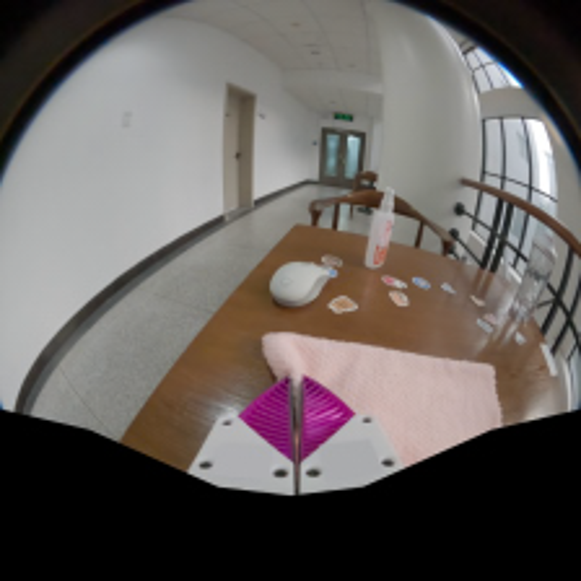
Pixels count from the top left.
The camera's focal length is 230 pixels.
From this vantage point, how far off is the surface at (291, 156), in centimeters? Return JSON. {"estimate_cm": 483.2}
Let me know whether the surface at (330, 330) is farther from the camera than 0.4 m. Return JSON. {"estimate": false}
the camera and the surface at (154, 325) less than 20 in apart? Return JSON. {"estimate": false}
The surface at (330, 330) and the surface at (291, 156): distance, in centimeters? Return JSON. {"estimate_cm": 561.1}
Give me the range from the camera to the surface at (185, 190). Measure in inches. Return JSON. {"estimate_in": 83.1}
